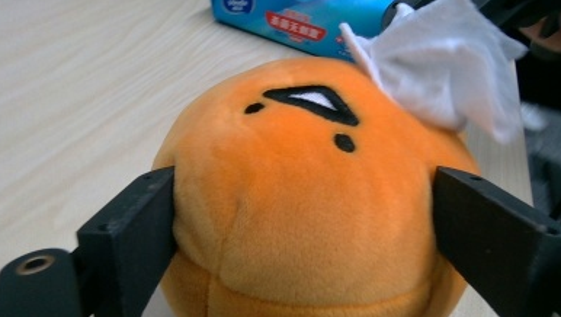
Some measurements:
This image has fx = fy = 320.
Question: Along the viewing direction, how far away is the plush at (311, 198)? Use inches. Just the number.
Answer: 2.9

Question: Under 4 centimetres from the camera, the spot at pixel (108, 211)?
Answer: no

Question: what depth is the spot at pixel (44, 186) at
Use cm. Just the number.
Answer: 17.7

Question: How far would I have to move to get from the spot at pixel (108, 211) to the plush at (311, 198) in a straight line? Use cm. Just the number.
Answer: 4.4

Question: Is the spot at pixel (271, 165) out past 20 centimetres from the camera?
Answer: no

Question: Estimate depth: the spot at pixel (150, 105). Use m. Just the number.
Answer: 0.235

